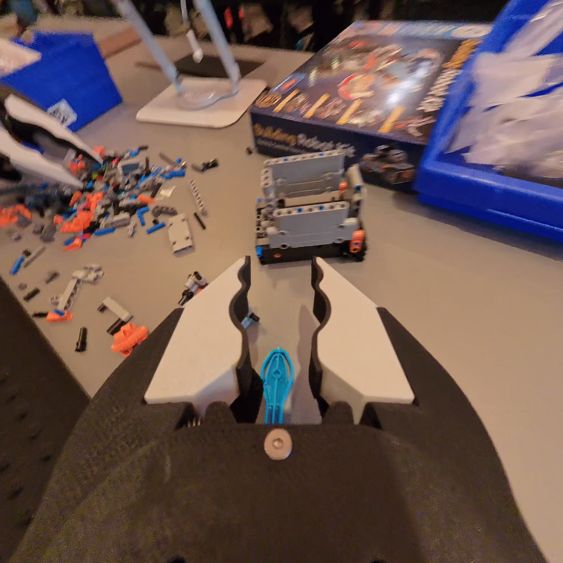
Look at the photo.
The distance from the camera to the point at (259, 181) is 31.8 cm.
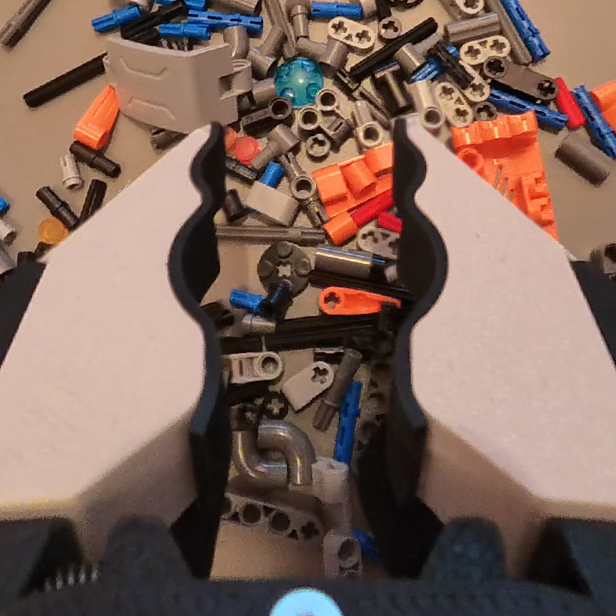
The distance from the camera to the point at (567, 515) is 6.6 cm.
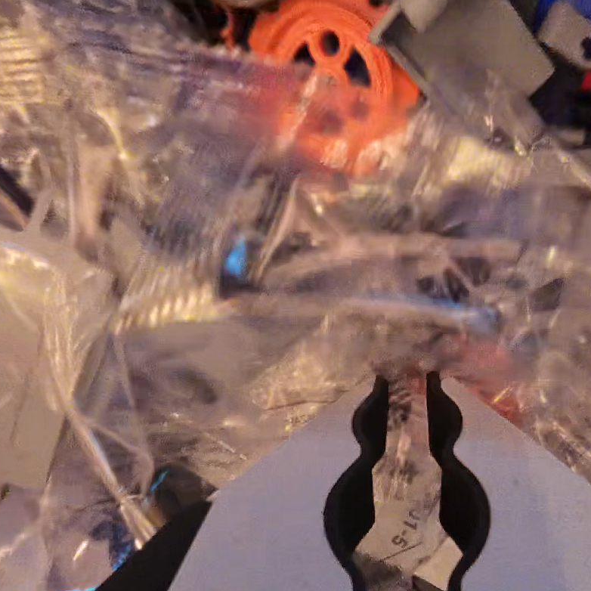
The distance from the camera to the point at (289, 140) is 12.7 cm.
